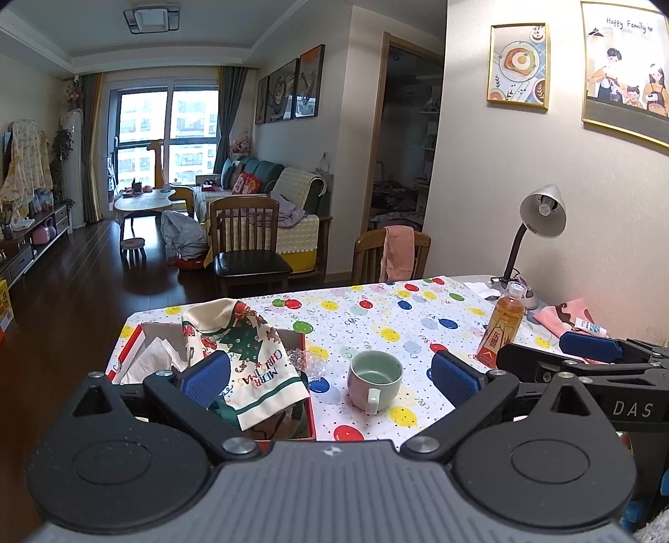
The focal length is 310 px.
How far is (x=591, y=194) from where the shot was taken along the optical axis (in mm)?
746

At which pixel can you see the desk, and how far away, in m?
(418, 318), 0.770 m

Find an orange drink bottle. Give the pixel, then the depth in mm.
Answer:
(502, 326), 558 mm

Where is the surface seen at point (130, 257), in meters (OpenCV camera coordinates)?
(-2.035, -0.221, 2.711)

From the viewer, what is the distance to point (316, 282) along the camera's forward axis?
2.483m

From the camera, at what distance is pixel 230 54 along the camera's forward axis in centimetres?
324.5

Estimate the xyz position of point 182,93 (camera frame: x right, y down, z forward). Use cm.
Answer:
(-224.2, -280.1, 374.2)

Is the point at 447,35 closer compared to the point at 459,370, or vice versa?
the point at 459,370

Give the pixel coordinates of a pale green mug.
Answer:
[375, 379]

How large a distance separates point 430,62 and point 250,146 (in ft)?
9.391

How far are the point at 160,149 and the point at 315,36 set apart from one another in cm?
284.5

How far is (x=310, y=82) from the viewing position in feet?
7.906

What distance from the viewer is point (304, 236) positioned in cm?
218.7

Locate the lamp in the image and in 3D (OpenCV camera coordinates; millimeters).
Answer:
(540, 217), at (573, -169, 712)

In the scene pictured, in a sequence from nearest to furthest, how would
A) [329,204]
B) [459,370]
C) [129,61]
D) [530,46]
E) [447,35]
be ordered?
[459,370] → [530,46] → [447,35] → [329,204] → [129,61]

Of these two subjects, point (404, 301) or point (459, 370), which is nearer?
point (459, 370)

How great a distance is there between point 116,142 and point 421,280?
4854mm

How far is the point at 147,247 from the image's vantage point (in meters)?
2.963

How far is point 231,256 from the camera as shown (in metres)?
1.847

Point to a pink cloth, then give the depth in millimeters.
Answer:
(563, 320), 780 millimeters

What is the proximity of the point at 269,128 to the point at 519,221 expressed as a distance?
331.0 cm

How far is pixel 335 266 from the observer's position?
8.389 ft
